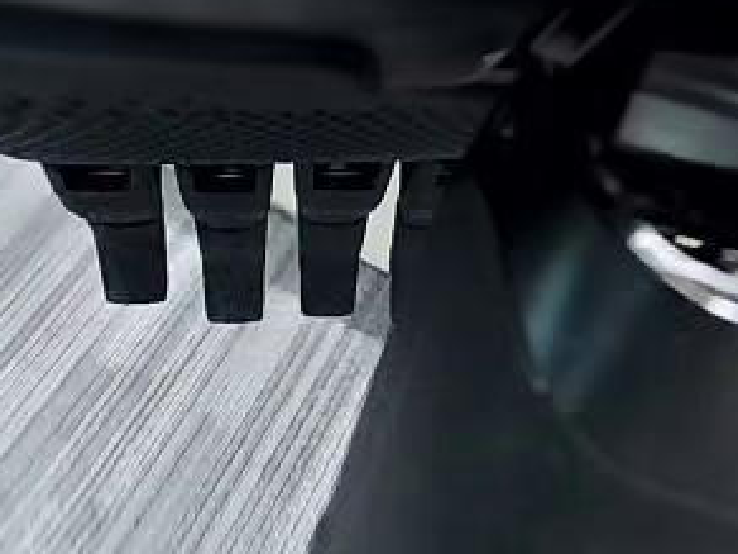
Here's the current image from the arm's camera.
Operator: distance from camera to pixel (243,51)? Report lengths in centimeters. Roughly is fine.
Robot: Approx. 6 cm.
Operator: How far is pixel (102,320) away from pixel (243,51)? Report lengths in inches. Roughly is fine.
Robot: Approx. 26 in.
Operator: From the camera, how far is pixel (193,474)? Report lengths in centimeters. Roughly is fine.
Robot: Approx. 65 cm.
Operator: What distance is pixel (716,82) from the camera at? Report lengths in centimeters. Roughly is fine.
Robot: Approx. 6 cm.
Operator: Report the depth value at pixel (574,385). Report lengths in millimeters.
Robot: Approx. 64 mm.
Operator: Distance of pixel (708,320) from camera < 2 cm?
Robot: No.
